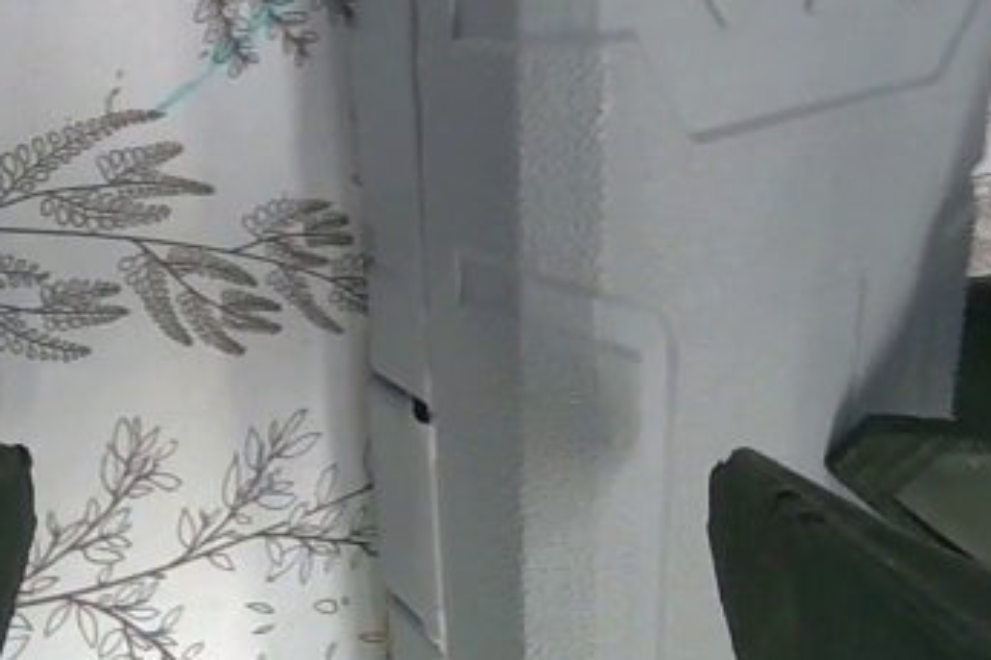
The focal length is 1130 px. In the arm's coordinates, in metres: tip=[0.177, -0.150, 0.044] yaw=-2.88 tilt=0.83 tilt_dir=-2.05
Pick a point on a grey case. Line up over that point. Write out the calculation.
Grey case: pixel (669, 79)
Going straight down, the gripper lands at: (232, 395)
Error right in the image ≈ 0.039 m
Error up in the image ≈ 0.051 m
Image right, in the arm's axes = (cos(yaw), sin(yaw)) = (cos(-2.88), sin(-2.88)) = (-0.966, -0.259)
Image up, in the arm's axes = (-sin(yaw), cos(yaw)) = (0.259, -0.966)
Move = error right × image right + error up × image up = 0.039 × (-0.966, -0.259) + 0.051 × (0.259, -0.966) = (-0.024, -0.059) m
Target = tip + move = (0.177, -0.150) + (-0.024, -0.059) = (0.153, -0.209) m
Distance to move = √((-0.024)² + (-0.059)²) = 0.064 m
Lined up before the move (within 0.02 m)? 0.064 ≥ 0.02, so no
